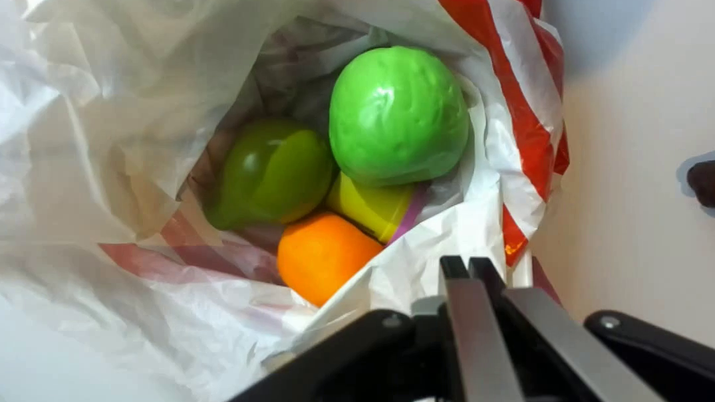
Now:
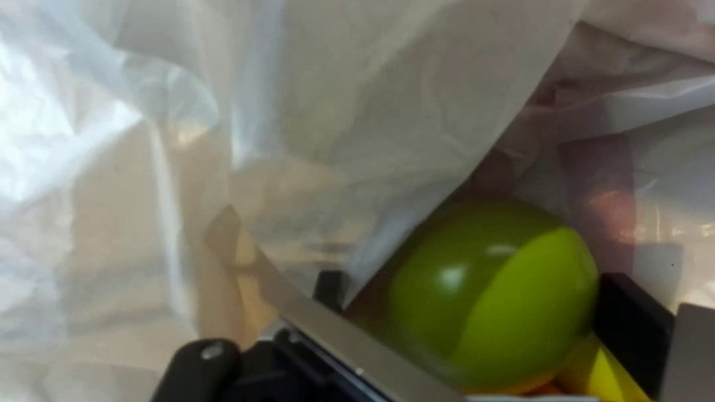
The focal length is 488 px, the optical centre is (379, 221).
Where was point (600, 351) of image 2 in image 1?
[340, 186]
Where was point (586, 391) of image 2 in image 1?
[341, 208]
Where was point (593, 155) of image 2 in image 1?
[328, 84]
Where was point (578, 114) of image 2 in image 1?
[308, 65]
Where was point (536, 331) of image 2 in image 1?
[295, 179]
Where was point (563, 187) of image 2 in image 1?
[318, 104]
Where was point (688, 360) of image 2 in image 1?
on the gripper
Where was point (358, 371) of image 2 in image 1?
on the gripper
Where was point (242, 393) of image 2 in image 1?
on the gripper
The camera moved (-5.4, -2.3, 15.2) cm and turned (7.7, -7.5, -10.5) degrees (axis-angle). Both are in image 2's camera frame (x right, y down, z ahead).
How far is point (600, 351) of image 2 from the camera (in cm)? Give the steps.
Same point in image 1: (340, 186)
Lens distortion: small
Corrected for the turn = (340, 186) rotated by (-7.7, 7.5, 10.5) degrees = (405, 251)
Disparity in x = 405 - 600 = -195 px
Pixels from centre = 405 - 379 = 26 px
Depth = (focal length × move right - pixels from centre × move ahead) / disparity = (488 × (-5.4) - 26 × 15.2) / (-195) = (-2635.2 - 395.2) / (-195) = -3030.4 / (-195) = 15.5 cm
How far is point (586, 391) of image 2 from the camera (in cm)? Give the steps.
Same point in image 1: (341, 208)
Lens distortion: small
Corrected for the turn = (341, 208) rotated by (-7.7, 7.5, 10.5) degrees = (402, 273)
Disparity in x = 402 - 586 = -184 px
Pixels from centre = 402 - 379 = 23 px
Depth = (focal length × move right - pixels from centre × move ahead) / disparity = (488 × (-5.4) - 23 × 15.2) / (-184) = (-2635.2 - 349.6) / (-184) = -2984.8 / (-184) = 16.2 cm
